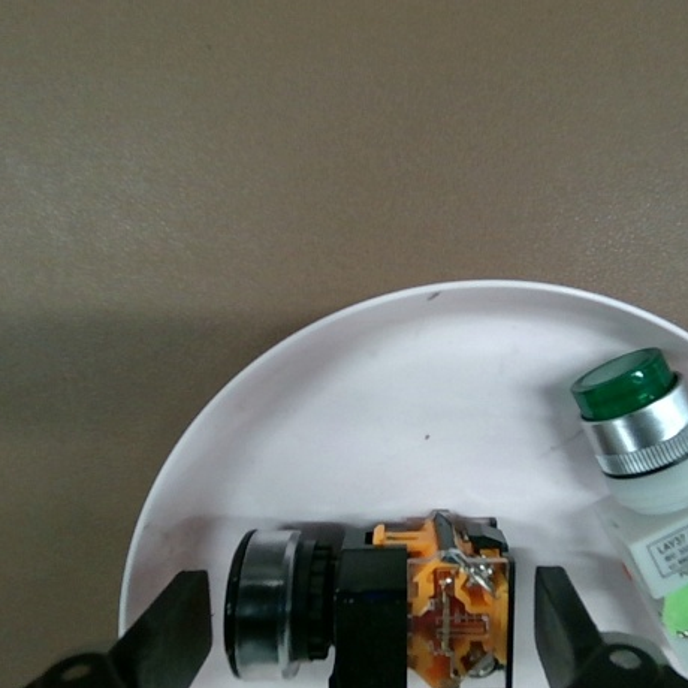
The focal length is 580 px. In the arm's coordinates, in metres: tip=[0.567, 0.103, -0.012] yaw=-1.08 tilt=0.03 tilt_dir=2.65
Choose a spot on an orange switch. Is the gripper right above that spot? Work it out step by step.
Orange switch: at (424, 615)
Spot straight below the gripper: (375, 584)
Gap right in the picture ≈ 0.014 m
Gap up in the picture ≈ 0.006 m, after correcting for the viewing angle (in raw pixels, the point is below the landing spot)
Picture right, in the arm's axes = (cos(yaw), sin(yaw)) = (cos(-1.08), sin(-1.08)) = (0.471, -0.882)
Picture up, in the arm's axes = (-sin(yaw), cos(yaw)) = (0.882, 0.471)
Move = gap right × picture right + gap up × picture up = 0.014 × (0.471, -0.882) + 0.006 × (0.882, 0.471) = (0.012, -0.010) m
Goal = tip + move = (0.567, 0.103) + (0.012, -0.010) = (0.579, 0.093) m
Length of the move = √(0.012² + (-0.010)²) = 0.016 m
Lined up (within 0.02 m)? 0.016 < 0.02, so yes
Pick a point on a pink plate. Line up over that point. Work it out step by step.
Pink plate: at (424, 376)
Spot straight below the gripper: (375, 584)
Gap right in the picture ≈ 0.015 m
Gap up in the picture ≈ 0.060 m
Picture right, in the arm's axes = (cos(yaw), sin(yaw)) = (cos(-1.08), sin(-1.08)) = (0.471, -0.882)
Picture up, in the arm's axes = (-sin(yaw), cos(yaw)) = (0.882, 0.471)
Move = gap right × picture right + gap up × picture up = 0.015 × (0.471, -0.882) + 0.060 × (0.882, 0.471) = (0.060, 0.015) m
Goal = tip + move = (0.567, 0.103) + (0.060, 0.015) = (0.627, 0.118) m
Length of the move = √(0.060² + 0.015²) = 0.062 m
Lined up to begin with (within 0.02 m)? 0.062 ≥ 0.02, so no
